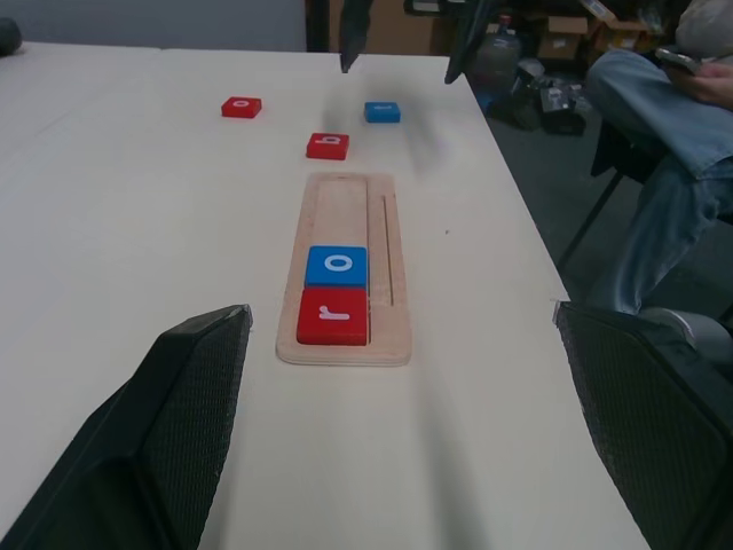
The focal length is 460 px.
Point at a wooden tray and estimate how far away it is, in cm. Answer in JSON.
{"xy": [337, 199], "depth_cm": 27.7}
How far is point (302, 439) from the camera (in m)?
0.159
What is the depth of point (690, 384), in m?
0.064
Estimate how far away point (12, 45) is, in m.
0.495
